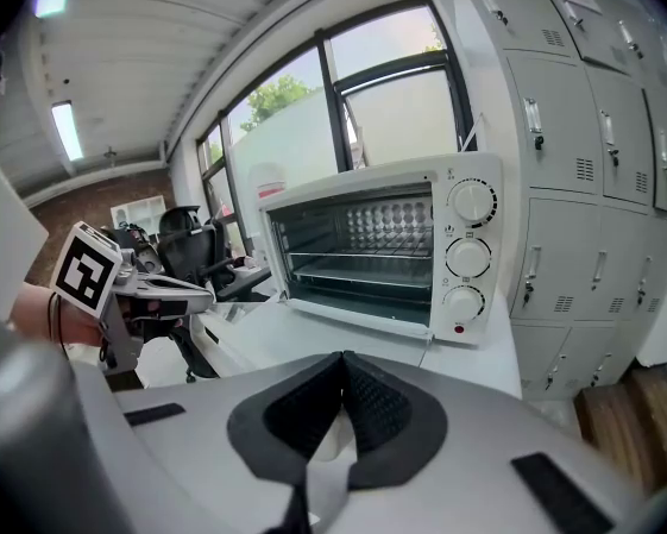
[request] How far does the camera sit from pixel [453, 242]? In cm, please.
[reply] Depth: 18 centimeters.
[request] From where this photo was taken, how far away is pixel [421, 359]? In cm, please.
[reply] It's roughly 24 centimeters from the lens.
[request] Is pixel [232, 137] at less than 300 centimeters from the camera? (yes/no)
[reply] yes
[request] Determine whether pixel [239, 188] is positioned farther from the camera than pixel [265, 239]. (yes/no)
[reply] yes
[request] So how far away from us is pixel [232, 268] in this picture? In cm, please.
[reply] The camera is 230 centimeters from pixel [232, 268].
